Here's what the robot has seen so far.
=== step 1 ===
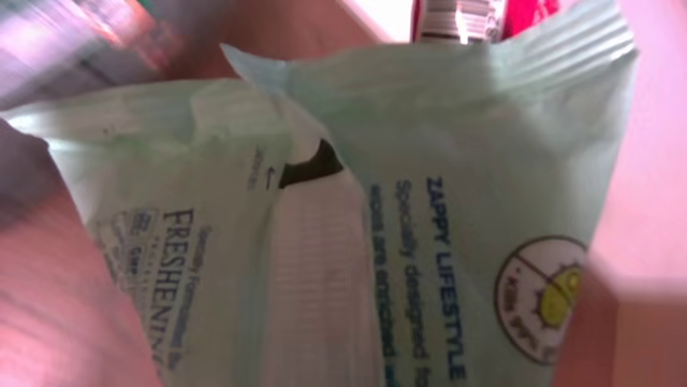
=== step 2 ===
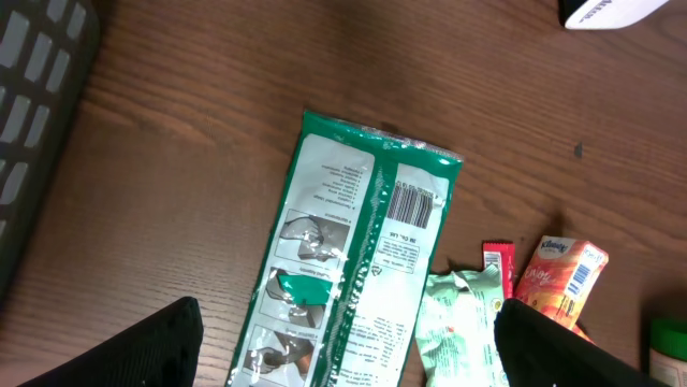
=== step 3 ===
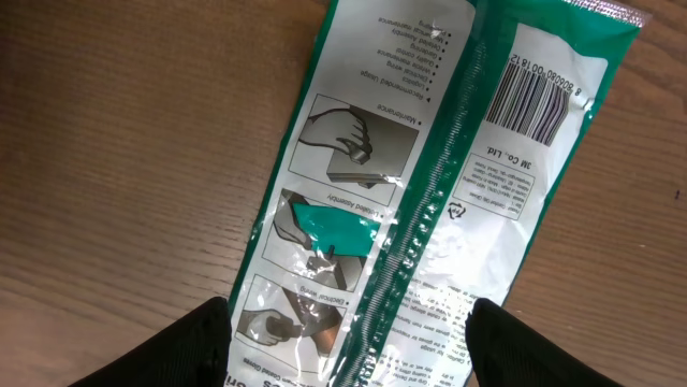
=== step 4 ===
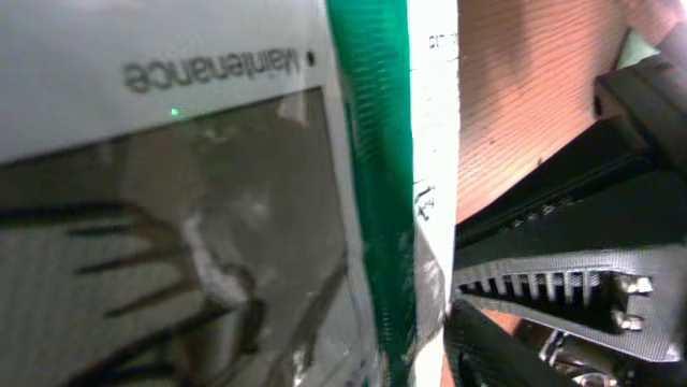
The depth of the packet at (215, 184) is 6.7 centimeters.
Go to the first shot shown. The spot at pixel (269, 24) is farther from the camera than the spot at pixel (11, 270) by 18.6 centimeters.
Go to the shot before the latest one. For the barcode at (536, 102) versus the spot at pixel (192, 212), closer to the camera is the barcode at (536, 102).
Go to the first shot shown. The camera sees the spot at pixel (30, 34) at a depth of 31.9 centimeters.
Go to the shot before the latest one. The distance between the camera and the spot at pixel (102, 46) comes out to 17.0 centimeters.
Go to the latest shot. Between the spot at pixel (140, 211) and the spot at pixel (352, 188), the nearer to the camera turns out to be the spot at pixel (140, 211).
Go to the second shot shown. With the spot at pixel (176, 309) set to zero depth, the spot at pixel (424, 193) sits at 20.4 centimeters.
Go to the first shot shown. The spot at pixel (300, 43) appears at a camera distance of 53.2 centimeters.
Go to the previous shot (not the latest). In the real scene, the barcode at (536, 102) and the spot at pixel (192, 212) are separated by 17.6 centimeters, point to point.
